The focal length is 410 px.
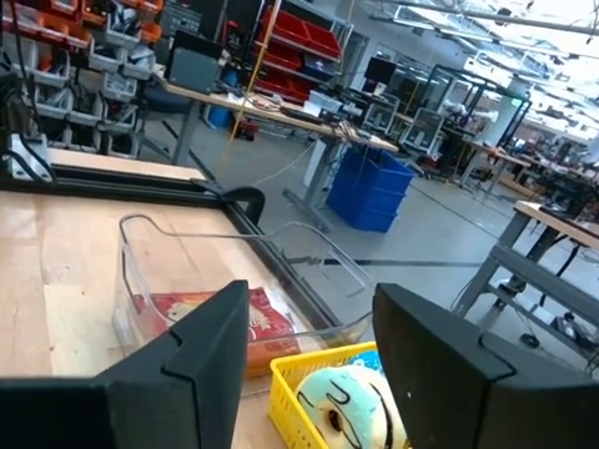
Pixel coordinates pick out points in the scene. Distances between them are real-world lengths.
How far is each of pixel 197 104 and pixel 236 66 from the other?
618 mm

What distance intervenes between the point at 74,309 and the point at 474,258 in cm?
394.6

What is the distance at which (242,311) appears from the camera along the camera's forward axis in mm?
89

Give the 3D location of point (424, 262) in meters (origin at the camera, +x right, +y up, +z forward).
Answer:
(0.996, -0.306, 3.320)

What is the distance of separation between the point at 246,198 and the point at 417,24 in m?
5.449

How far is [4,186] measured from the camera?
51.9 centimetres

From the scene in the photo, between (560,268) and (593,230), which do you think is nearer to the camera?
(593,230)

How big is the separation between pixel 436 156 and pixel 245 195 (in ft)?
18.298

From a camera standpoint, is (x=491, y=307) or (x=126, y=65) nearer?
(x=126, y=65)

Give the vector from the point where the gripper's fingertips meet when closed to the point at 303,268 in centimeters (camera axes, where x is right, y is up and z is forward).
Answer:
(0.2, -4.7, 49.1)

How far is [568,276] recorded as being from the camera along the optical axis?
2886 mm

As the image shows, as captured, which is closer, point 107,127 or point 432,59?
point 107,127

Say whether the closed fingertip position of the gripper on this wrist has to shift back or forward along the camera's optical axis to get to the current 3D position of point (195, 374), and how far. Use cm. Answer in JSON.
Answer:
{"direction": "back", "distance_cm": 5.1}

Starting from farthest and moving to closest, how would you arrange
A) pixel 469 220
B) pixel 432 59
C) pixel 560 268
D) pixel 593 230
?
pixel 432 59 > pixel 469 220 > pixel 560 268 > pixel 593 230

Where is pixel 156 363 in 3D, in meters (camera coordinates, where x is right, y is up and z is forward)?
(-0.022, -0.022, 0.061)

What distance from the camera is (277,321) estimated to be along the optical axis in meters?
0.442

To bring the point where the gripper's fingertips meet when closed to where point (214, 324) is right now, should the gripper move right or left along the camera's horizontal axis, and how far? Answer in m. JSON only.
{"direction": "left", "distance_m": 0.019}

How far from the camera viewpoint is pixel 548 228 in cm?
272.2

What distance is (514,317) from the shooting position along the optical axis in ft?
9.639

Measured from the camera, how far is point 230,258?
1.952 ft

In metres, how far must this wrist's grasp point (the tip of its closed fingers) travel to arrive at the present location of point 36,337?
0.345

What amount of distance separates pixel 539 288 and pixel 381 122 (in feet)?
10.152

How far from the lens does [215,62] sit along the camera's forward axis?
2107 mm

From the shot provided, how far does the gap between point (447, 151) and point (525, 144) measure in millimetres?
966

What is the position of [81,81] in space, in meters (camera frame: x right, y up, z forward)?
(-1.061, 0.695, 1.886)

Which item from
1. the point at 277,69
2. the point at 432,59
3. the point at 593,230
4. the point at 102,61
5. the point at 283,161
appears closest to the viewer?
the point at 102,61

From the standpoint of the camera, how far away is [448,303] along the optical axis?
9.175 feet
